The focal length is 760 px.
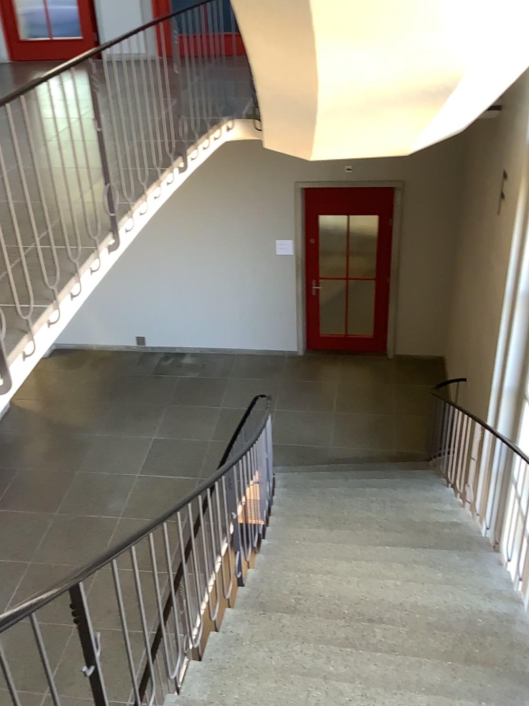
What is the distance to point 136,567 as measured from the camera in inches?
106

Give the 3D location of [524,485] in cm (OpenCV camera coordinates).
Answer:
(150, 76, 437)

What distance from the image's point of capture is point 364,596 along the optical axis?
4.26 m

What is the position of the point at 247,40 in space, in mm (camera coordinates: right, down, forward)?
(-84, -1528, 3691)

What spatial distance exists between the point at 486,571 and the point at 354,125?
2.96 m

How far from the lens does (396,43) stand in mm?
3399

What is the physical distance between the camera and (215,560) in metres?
3.78

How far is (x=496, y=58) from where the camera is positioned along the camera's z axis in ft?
12.1

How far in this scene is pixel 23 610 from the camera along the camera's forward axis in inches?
72.6

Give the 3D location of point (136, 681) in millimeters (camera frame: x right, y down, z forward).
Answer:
(-452, 1165, 2688)

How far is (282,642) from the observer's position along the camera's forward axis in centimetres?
362

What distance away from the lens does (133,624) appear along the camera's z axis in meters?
2.63

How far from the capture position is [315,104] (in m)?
4.41
